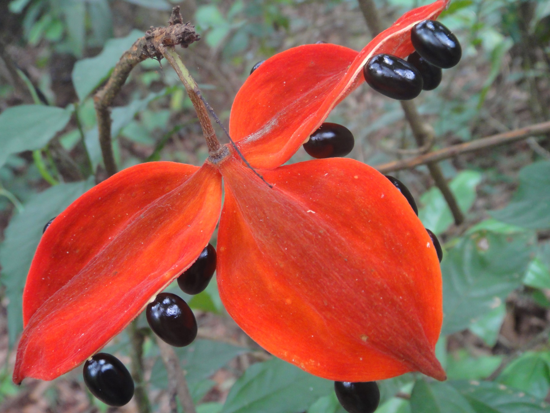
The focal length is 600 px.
the woody stem located at [193, 98] z-depth (mm) = 176
the point at [226, 287] depth from viewpoint (mm) = 178
the orange-red pod surface located at [329, 270] depth estimate (mm) = 170
